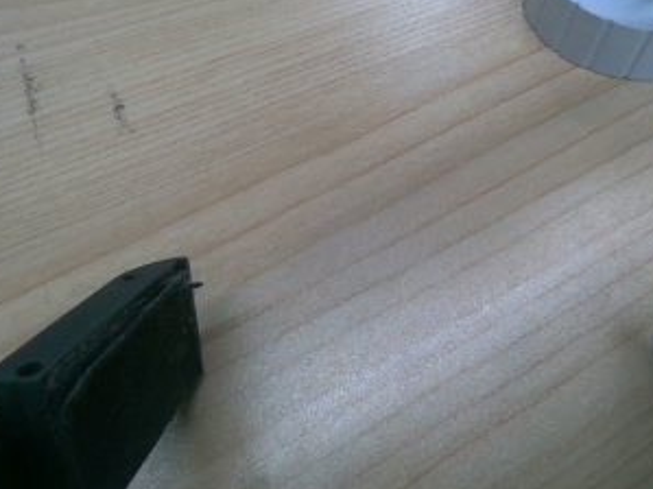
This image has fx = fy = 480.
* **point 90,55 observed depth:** 14 cm
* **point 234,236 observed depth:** 11 cm
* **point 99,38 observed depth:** 15 cm
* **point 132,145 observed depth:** 13 cm
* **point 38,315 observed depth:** 11 cm
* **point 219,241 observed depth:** 11 cm
